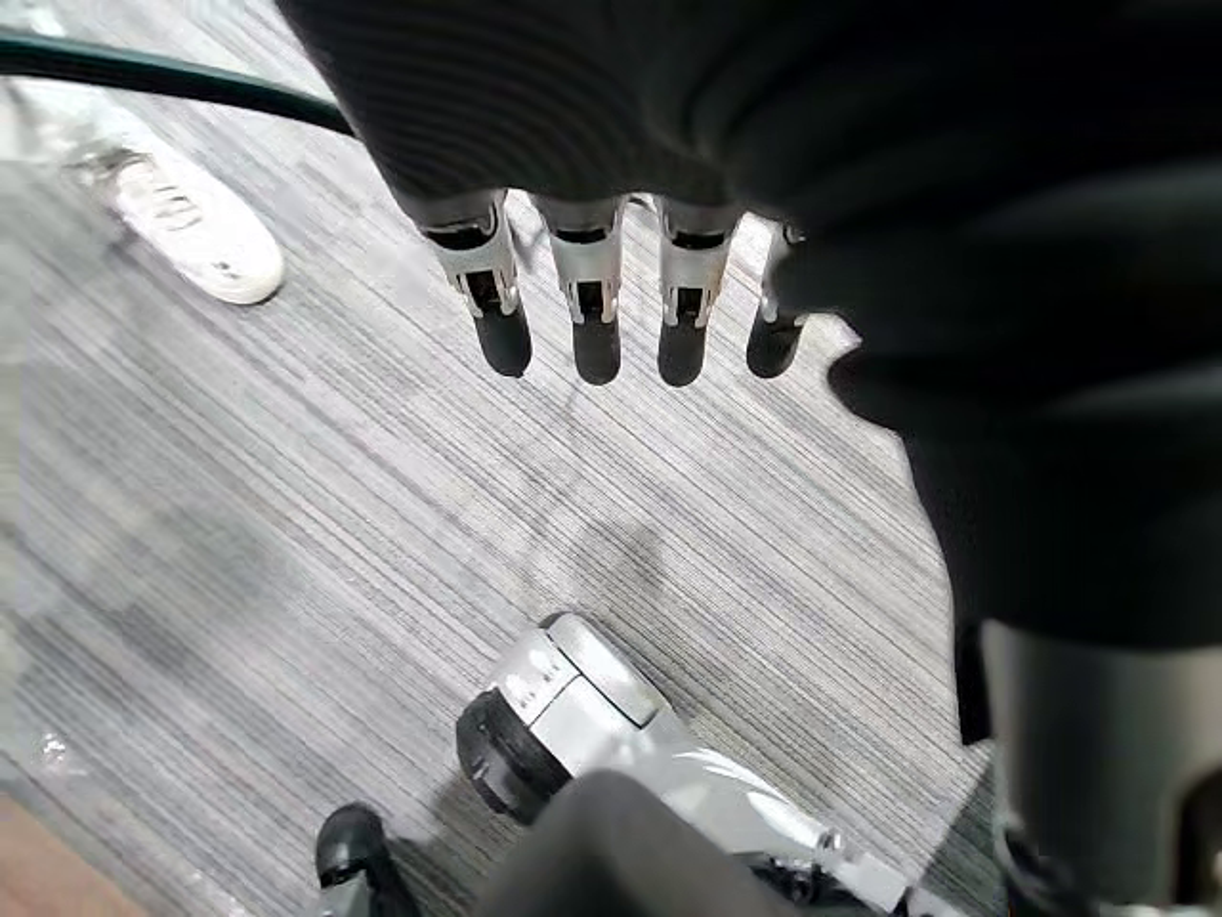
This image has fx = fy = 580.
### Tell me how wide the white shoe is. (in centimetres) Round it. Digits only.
9

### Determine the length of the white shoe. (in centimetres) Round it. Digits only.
22

